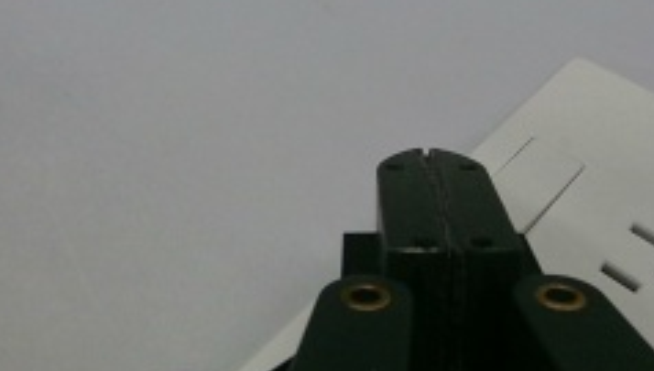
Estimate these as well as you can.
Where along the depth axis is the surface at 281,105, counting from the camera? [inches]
7.3 in

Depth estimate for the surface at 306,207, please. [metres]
0.161 m

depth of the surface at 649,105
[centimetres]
14.2 cm

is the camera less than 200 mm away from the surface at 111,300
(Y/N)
Y

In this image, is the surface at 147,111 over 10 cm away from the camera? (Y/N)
Y

